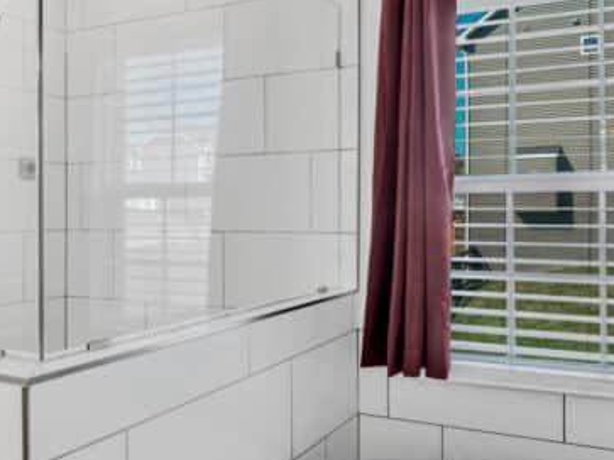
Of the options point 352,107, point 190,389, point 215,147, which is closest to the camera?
point 190,389

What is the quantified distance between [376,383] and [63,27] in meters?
1.42

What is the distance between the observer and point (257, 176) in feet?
6.18

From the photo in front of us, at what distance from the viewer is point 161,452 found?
135 centimetres

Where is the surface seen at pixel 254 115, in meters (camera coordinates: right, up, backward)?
(-0.15, 0.34, -1.86)

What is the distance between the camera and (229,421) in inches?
61.1

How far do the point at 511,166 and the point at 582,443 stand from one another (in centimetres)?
86

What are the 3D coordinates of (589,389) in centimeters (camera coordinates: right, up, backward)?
(82, -47, -171)

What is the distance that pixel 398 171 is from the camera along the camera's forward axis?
187 cm

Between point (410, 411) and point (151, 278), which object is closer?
point (151, 278)

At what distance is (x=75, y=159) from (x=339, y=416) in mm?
1185

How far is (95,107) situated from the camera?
134 cm

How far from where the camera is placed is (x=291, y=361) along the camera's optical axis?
179 cm

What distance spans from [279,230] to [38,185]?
883 mm

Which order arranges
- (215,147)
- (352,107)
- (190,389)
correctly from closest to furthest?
1. (190,389)
2. (215,147)
3. (352,107)

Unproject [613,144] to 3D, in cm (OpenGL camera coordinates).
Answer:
(92, 26, -173)

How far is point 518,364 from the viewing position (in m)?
1.90

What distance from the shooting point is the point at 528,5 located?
1.86 metres

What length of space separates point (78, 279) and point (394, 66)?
1.11 m

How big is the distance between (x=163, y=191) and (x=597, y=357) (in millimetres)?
1331

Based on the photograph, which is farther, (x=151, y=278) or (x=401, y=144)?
(x=401, y=144)

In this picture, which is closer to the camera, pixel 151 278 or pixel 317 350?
pixel 151 278

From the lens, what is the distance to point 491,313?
194cm
